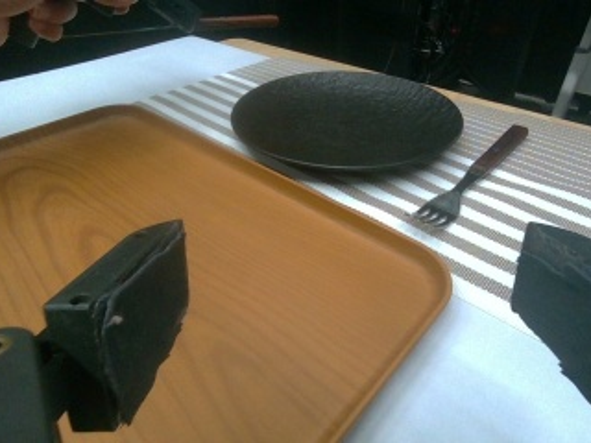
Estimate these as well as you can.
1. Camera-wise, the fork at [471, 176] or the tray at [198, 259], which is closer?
Pretty sure it's the tray.
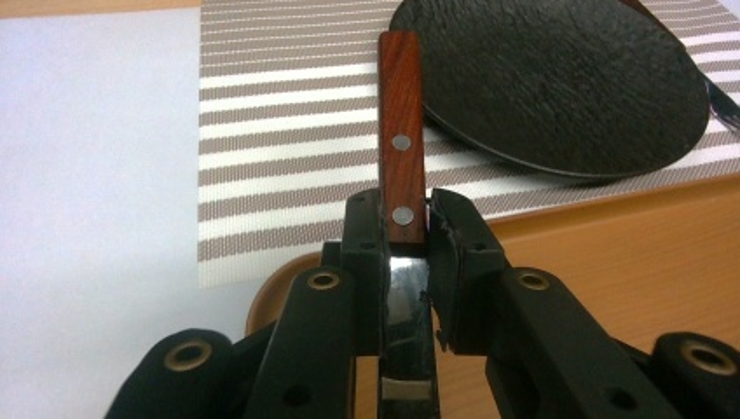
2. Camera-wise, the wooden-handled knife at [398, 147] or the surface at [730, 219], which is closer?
Pretty sure it's the wooden-handled knife at [398, 147].
